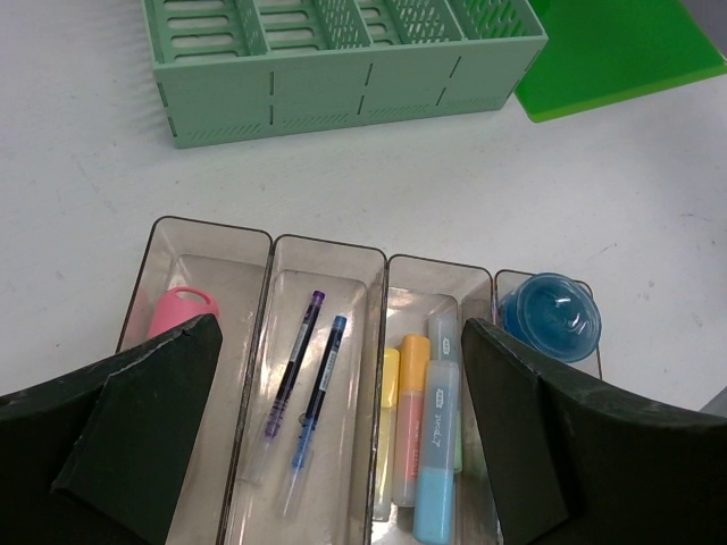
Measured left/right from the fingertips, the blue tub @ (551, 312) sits 0.137m right.
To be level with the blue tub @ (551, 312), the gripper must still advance 0.090m.
